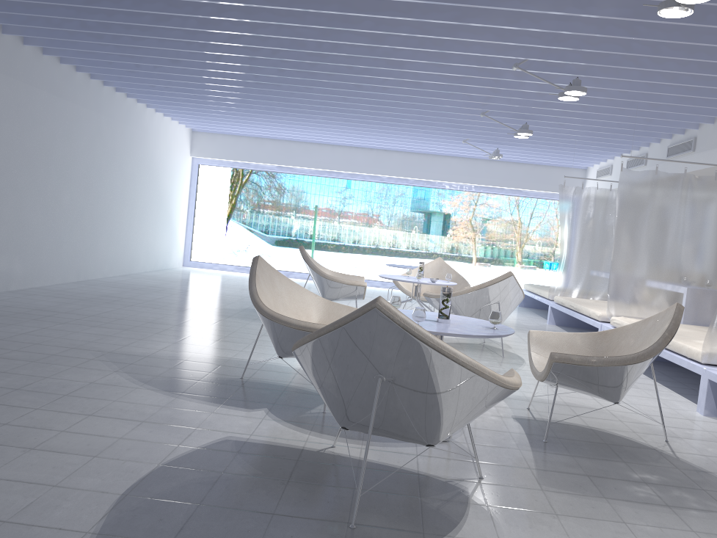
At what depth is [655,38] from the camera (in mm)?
4378

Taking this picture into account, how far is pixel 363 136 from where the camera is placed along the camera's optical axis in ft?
34.2

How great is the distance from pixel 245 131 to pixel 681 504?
9804 millimetres

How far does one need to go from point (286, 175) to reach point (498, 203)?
14.3ft

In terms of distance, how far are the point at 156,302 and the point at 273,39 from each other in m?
3.01

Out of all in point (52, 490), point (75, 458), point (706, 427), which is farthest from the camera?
point (706, 427)

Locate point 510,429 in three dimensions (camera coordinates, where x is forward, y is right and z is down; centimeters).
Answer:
(347, 81, 85)

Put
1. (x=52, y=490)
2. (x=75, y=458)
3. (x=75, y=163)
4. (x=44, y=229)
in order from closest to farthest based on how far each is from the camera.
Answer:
(x=52, y=490) → (x=75, y=458) → (x=44, y=229) → (x=75, y=163)

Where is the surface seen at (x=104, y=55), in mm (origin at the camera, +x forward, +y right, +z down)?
(6739, -2625, -2208)

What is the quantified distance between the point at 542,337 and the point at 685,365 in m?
1.36

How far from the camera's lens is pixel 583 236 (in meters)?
8.61

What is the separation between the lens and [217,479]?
7.87 feet

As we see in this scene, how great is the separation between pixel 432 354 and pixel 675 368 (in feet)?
15.8

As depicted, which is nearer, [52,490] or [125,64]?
[52,490]

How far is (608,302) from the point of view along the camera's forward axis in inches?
253

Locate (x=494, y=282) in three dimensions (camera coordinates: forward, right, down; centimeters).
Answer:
(566, 118, 11)

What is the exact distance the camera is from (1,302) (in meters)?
5.85

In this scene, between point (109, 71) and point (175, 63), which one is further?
point (109, 71)

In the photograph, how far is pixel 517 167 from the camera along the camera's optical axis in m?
11.4

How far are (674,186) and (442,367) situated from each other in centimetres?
520

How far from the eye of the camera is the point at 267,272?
392 cm

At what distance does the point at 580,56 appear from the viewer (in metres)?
5.09

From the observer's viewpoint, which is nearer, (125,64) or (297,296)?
(297,296)
